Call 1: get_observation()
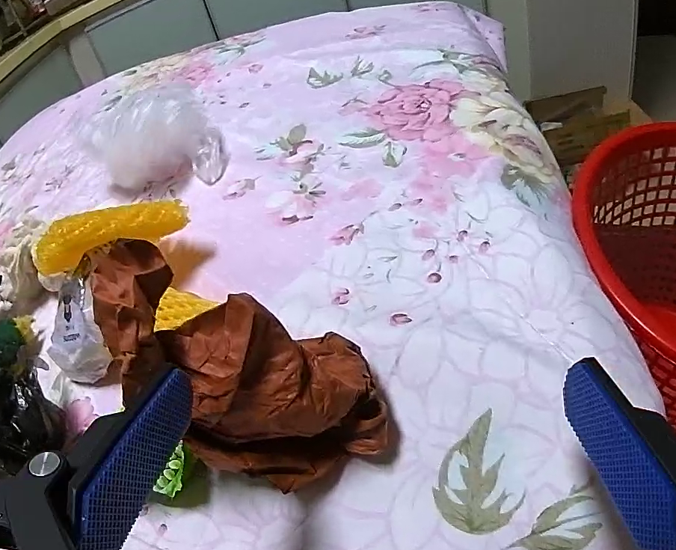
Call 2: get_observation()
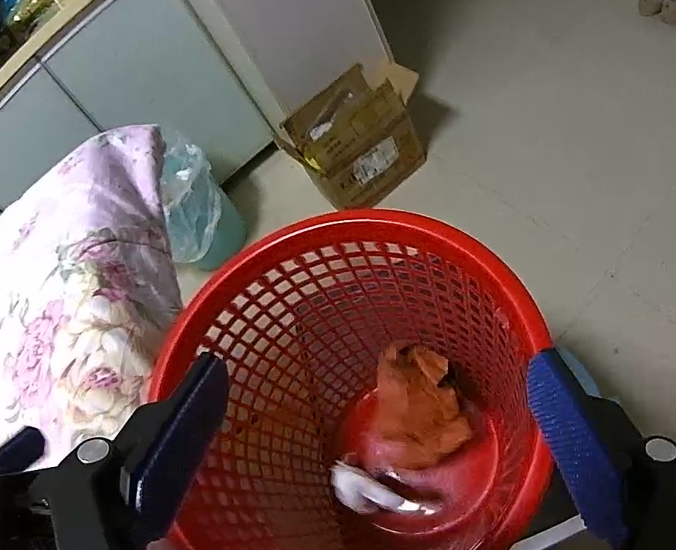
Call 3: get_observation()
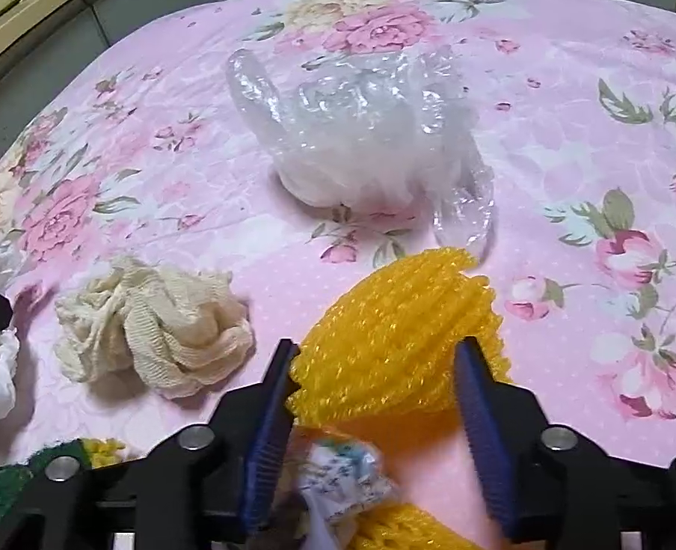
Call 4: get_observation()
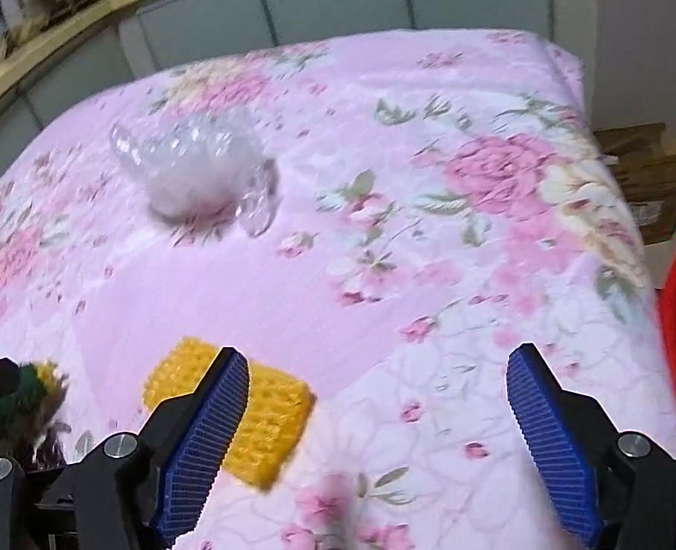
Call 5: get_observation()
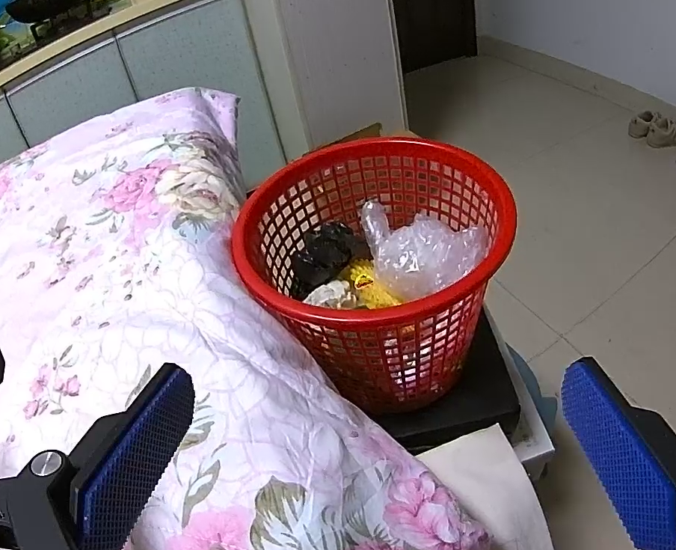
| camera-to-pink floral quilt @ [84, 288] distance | 30.4 centimetres |
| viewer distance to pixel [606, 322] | 95.5 centimetres |
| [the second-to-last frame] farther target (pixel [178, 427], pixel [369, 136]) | pixel [369, 136] |
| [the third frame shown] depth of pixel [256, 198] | 22.9 centimetres |
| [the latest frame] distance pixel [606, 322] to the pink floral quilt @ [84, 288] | 105.0 centimetres |
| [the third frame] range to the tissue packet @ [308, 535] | 9.4 centimetres |
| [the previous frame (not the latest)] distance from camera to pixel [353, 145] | 32.1 centimetres |
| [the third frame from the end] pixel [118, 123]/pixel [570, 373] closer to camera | pixel [570, 373] |
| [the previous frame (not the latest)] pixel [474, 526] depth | 14.1 centimetres |
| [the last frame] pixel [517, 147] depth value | 152.8 centimetres |
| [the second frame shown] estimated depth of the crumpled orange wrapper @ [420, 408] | 30.3 centimetres |
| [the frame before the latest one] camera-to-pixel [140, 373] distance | 23.0 centimetres |
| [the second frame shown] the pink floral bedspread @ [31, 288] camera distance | 32.5 centimetres |
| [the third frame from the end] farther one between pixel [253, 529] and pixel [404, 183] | pixel [404, 183] |
